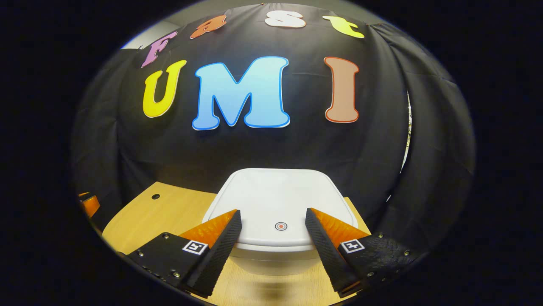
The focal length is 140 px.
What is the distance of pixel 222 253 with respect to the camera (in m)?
0.073

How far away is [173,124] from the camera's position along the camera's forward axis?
43.8 cm

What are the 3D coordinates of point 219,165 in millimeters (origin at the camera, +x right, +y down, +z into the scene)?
(-198, 38, 489)

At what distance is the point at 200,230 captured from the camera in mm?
89

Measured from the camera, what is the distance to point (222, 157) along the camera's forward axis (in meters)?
0.474

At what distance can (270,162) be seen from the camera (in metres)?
0.472

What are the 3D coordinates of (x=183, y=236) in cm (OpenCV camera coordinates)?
(-7.1, 7.2, 7.3)

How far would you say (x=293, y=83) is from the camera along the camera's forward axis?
37.4cm

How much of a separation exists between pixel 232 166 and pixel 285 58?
0.483 meters

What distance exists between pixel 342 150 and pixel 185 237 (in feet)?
1.684

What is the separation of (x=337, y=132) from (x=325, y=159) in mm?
119

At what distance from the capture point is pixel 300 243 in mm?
120

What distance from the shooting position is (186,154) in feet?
1.575

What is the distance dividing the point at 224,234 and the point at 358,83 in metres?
0.589

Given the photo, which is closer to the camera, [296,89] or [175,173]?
[296,89]

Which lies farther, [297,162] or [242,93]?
[297,162]

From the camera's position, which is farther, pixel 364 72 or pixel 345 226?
pixel 364 72

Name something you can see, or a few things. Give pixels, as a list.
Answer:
- white garbage bin [280, 199]
